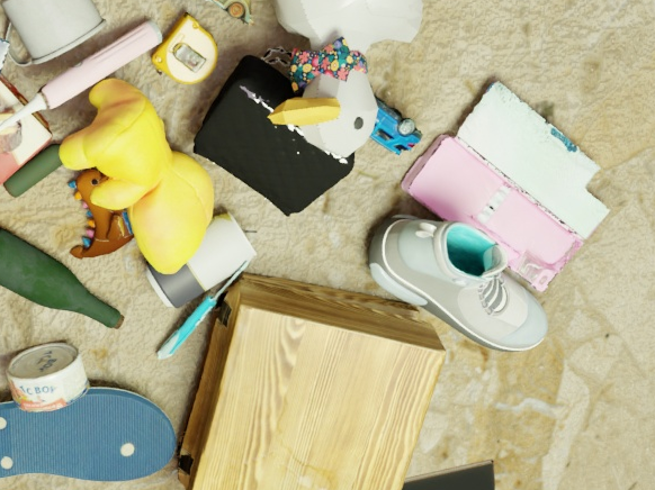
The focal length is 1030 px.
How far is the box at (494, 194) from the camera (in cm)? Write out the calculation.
Opposite edges: (441, 135), (578, 249)
Real size ≈ 20.7 cm
Apparent size = √((578 − 441)² + (249 − 135)²) = 178 px
Distance from the camera = focal length × real size / apparent size = 1030 × 20.7 / 178 = 119.8 cm
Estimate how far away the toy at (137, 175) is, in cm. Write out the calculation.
Opposite edges: (89, 94), (203, 237)
Real size ≈ 18.7 cm
Apparent size = √((203 − 89)² + (237 − 94)²) = 183 px
Distance from the camera = focal length × real size / apparent size = 1030 × 18.7 / 183 = 105.3 cm
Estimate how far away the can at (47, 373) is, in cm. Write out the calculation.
Opposite edges: (10, 389), (83, 365)
Real size ≈ 8.6 cm
Apparent size = √((83 − 10)² + (389 − 365)²) = 77 px
Distance from the camera = focal length × real size / apparent size = 1030 × 8.6 / 77 = 115.0 cm
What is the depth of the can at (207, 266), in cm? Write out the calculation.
Opposite edges: (158, 296), (244, 230)
Real size ≈ 12.0 cm
Apparent size = √((244 − 158)² + (296 − 230)²) = 108 px
Distance from the camera = focal length × real size / apparent size = 1030 × 12.0 / 108 = 114.4 cm
